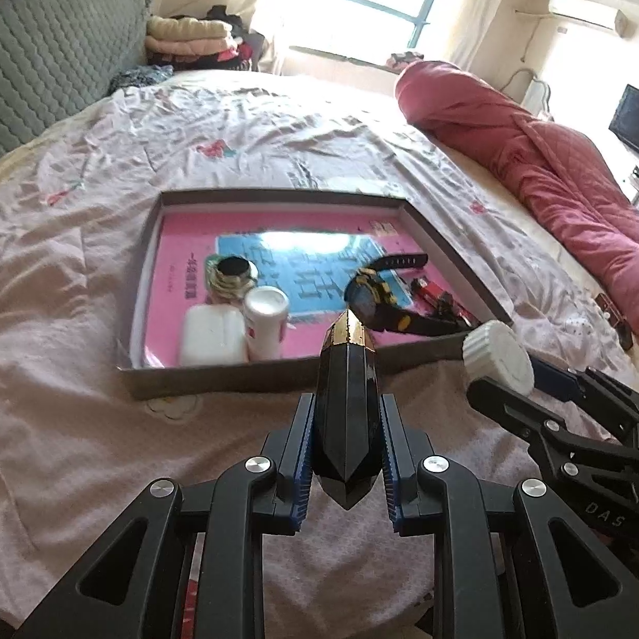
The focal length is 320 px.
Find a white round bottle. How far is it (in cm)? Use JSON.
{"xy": [265, 322], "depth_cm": 17.7}
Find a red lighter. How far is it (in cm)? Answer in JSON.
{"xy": [434, 296], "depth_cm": 28.8}
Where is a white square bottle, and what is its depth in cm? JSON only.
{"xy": [213, 336], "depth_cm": 18.5}
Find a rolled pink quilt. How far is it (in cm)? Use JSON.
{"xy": [563, 182], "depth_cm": 68.6}
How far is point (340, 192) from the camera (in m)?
0.357
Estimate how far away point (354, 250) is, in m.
0.325
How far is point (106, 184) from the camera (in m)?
0.300
